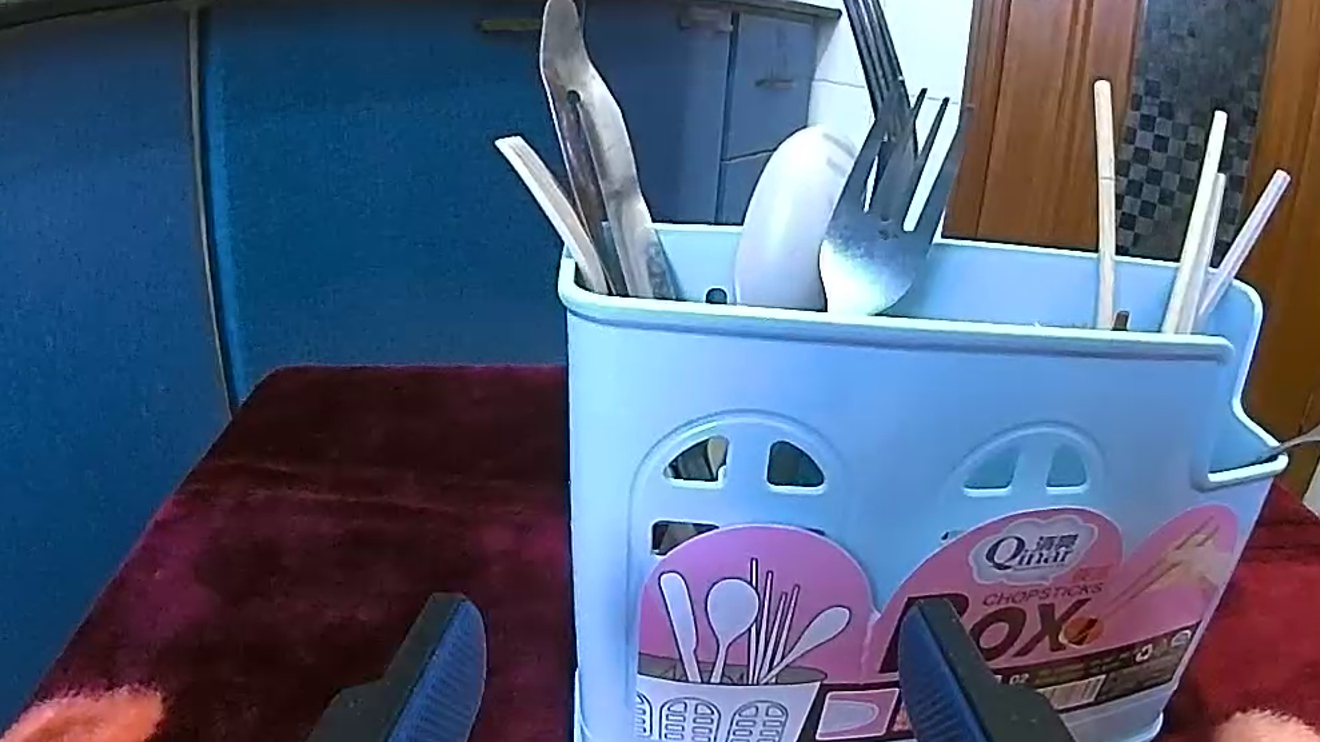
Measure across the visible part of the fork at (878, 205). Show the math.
Real span ~ 2.4 cm
Opposite edges: (842, 192), (937, 228)
Apparent span = sqrt((937 - 842)**2 + (228 - 192)**2) = 102 px
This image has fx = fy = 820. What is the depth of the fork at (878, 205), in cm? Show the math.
Distance from the camera = focal length * real span / apparent span = 820 * 2.4 / 102 = 19.3 cm
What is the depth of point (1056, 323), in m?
0.22
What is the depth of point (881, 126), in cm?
17.7
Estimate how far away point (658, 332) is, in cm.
14.6
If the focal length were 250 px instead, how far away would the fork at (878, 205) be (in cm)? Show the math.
Distance from the camera = focal length * real span / apparent span = 250 * 2.4 / 102 = 5.9 cm
